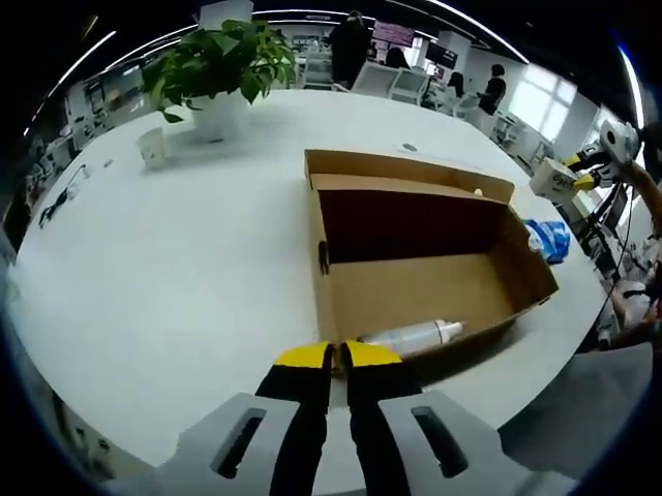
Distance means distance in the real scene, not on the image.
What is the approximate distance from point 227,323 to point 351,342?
151mm

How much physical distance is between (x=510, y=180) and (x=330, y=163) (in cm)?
64.3

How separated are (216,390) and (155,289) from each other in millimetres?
146

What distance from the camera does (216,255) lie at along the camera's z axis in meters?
0.24

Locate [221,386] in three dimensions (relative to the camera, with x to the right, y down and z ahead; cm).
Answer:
(-11.1, 13.5, 15.3)

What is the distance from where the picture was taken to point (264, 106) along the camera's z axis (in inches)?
23.63

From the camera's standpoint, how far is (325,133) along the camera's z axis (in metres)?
0.48

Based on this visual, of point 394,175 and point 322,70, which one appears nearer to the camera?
point 394,175

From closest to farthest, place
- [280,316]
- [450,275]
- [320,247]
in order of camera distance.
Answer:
1. [320,247]
2. [280,316]
3. [450,275]

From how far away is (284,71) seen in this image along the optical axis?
0.39m

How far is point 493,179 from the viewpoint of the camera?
0.938 feet

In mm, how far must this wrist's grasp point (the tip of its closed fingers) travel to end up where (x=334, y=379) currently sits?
92

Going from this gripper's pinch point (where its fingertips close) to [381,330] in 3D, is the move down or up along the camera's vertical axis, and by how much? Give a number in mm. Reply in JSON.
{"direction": "down", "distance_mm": 37}

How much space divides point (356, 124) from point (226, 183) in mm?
410

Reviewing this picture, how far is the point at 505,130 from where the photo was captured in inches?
118.30

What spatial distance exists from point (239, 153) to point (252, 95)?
13.0 cm

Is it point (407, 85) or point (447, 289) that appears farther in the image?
point (407, 85)

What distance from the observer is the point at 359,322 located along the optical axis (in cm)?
21.3

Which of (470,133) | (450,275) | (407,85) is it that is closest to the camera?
(450,275)

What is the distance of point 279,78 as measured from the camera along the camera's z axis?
0.40 metres

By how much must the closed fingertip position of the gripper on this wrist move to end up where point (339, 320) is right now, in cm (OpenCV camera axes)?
(0.3, 2.6, 8.8)

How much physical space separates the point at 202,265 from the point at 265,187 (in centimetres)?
16.2

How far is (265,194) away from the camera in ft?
1.05

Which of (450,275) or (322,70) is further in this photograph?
(322,70)

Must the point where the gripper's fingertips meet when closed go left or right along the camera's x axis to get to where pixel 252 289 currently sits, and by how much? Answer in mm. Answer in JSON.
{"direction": "left", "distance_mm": 91}

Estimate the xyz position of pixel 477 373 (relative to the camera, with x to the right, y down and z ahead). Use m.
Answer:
(0.163, 0.152, 0.186)

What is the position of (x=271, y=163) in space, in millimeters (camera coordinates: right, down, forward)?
(-126, -152, 376)
